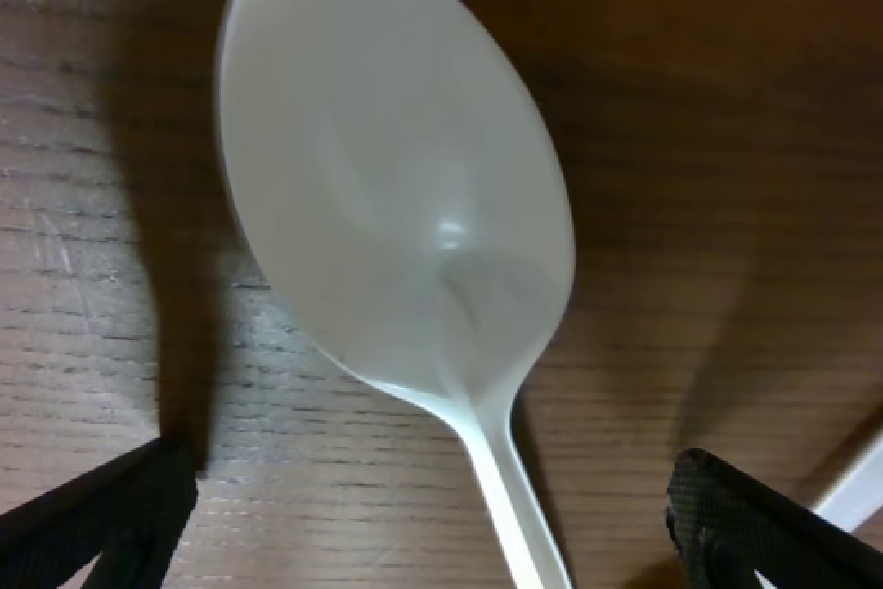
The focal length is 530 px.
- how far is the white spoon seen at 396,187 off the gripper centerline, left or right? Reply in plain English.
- It comes to 0.004 metres left.
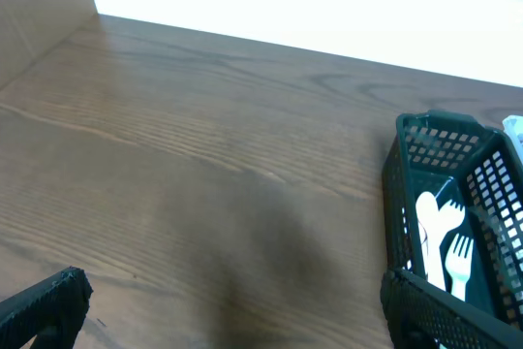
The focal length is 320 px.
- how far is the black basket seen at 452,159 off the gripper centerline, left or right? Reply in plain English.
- It comes to 0.293 metres right.
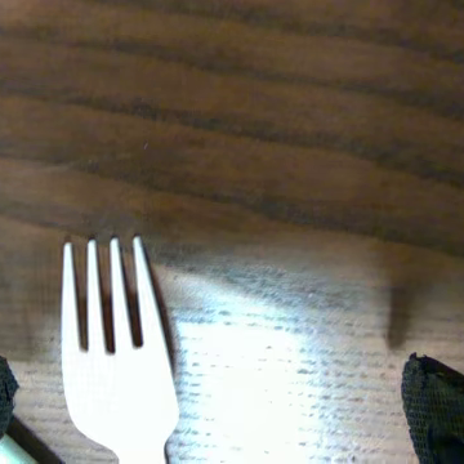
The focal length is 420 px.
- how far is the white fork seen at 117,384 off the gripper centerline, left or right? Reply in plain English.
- It comes to 0.020 metres left.
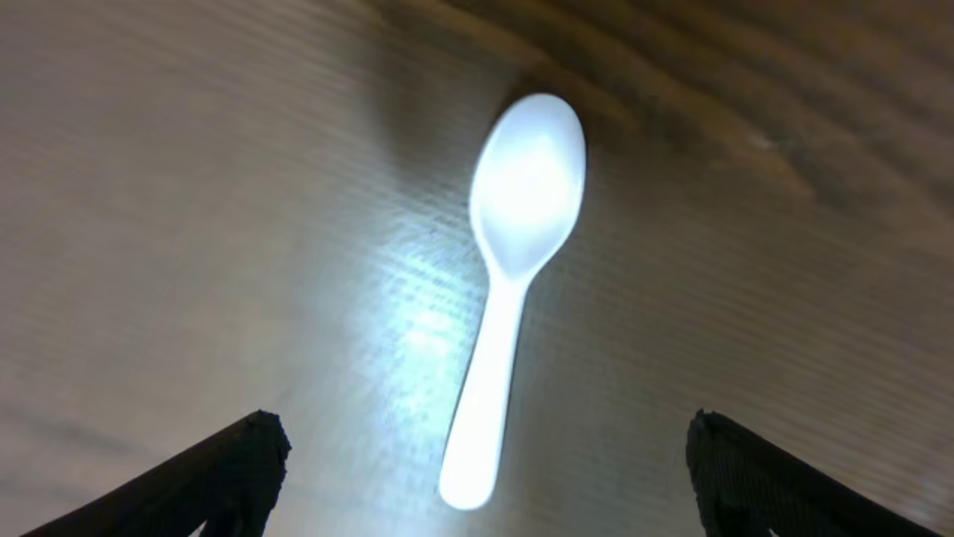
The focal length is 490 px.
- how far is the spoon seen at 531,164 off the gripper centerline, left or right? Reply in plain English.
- It comes to 0.016 metres right.
